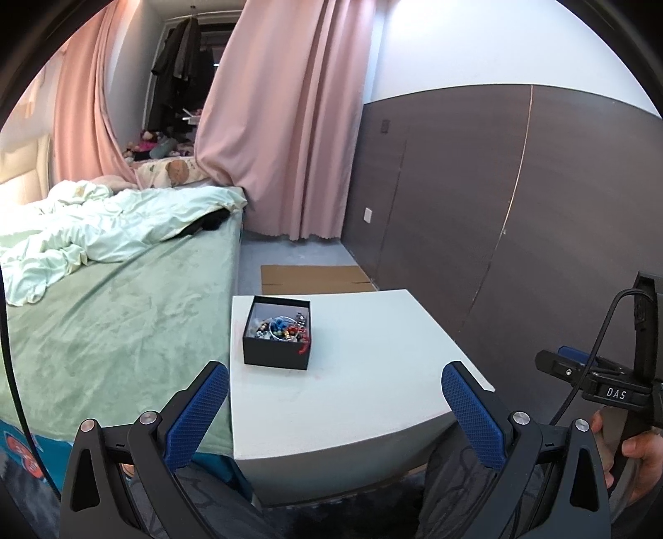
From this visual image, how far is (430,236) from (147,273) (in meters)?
1.103

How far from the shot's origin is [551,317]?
53.4 centimetres

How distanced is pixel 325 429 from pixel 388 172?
56.71 inches

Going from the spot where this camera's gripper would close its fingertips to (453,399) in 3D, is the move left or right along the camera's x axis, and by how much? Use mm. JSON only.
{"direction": "right", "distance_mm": 52}

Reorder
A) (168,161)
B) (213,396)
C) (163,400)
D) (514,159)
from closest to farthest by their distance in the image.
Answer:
(213,396) → (163,400) → (514,159) → (168,161)

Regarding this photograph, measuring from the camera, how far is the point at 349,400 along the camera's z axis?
360 millimetres

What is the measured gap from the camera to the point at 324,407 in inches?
13.51

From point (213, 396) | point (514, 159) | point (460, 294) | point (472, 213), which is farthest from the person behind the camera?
point (460, 294)

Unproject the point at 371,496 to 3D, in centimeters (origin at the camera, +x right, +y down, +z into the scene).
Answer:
(10.7, 59.3, 54.2)

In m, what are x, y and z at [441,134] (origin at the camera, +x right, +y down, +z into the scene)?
(0.489, -0.694, 0.925)

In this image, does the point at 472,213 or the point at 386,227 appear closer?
the point at 472,213

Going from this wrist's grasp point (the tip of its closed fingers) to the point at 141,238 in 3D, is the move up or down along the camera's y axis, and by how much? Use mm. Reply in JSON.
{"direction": "up", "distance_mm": 199}

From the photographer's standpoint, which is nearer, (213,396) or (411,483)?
(213,396)

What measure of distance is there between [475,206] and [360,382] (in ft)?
2.602

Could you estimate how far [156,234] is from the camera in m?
0.695

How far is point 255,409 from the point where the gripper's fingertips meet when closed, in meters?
0.256

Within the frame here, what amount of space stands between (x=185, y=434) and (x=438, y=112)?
1335mm

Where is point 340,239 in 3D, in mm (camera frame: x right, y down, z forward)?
(63, -419, 2185)

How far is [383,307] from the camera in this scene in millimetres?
594

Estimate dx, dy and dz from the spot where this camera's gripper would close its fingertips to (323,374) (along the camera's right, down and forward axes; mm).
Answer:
(-16, 105, 269)

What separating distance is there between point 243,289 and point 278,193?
80.4cm

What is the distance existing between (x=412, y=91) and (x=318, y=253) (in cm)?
134.0

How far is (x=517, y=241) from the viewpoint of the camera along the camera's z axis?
0.651m

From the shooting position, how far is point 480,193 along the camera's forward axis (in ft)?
2.571

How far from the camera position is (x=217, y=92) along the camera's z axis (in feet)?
3.889

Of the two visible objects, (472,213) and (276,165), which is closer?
(472,213)

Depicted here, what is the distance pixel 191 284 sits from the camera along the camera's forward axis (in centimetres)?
55.8
